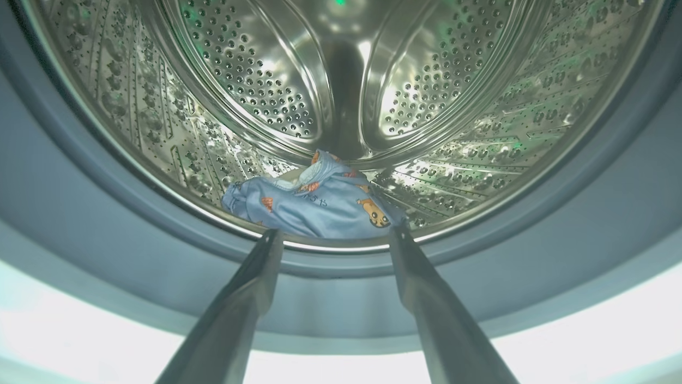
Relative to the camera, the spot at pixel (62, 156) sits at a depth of 4.8 in.
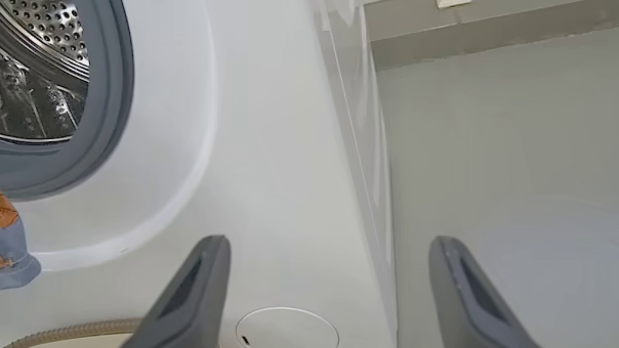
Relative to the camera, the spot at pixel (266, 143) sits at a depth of 14.6 in.
